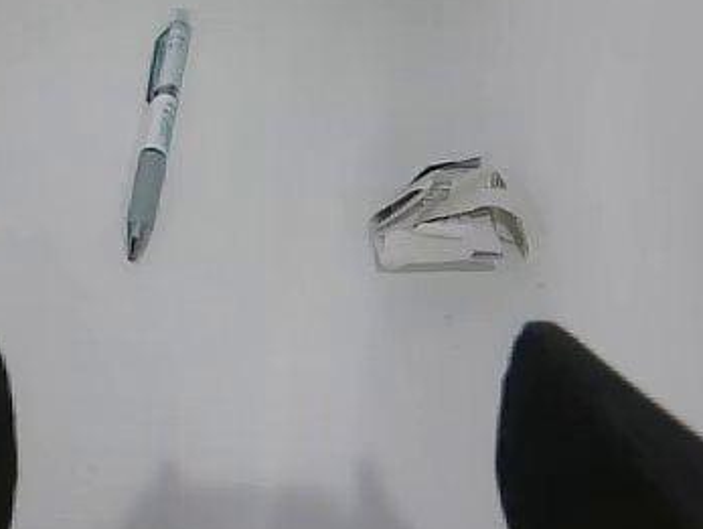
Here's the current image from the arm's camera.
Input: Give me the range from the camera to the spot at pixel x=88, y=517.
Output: Close to 34cm.
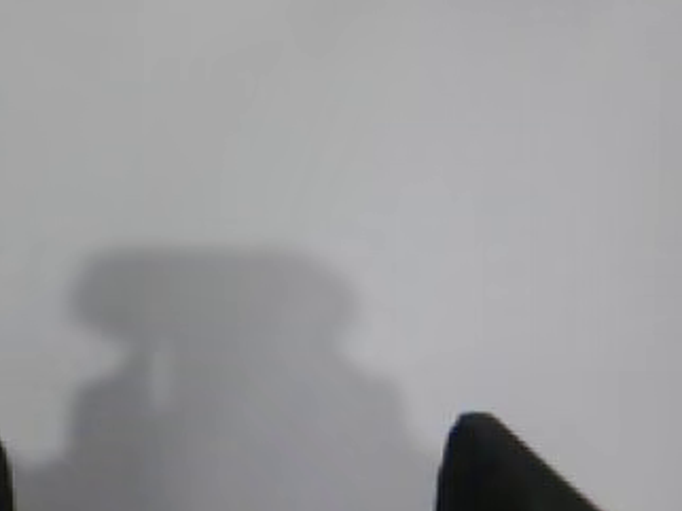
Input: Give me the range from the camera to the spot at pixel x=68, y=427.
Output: Close to 31cm.
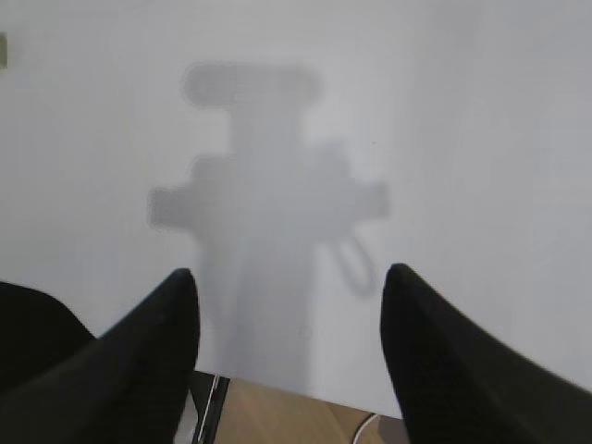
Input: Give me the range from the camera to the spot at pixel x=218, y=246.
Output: Close to 28cm.
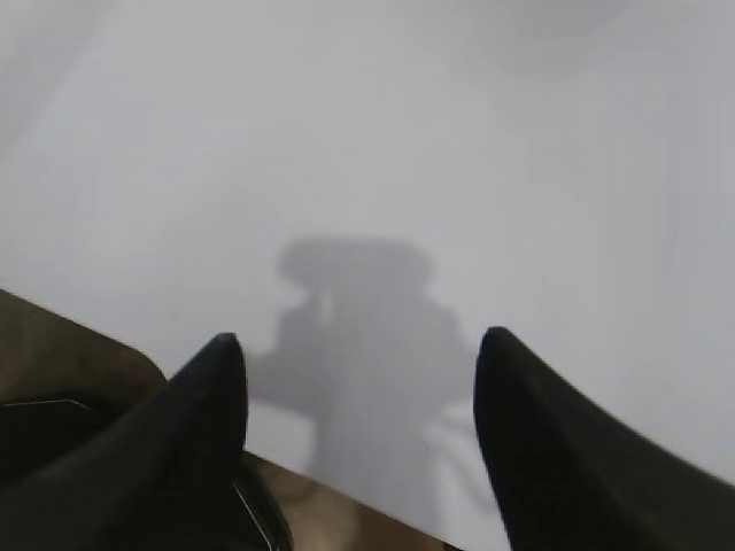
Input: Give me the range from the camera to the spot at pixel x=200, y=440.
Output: Close to 9cm.
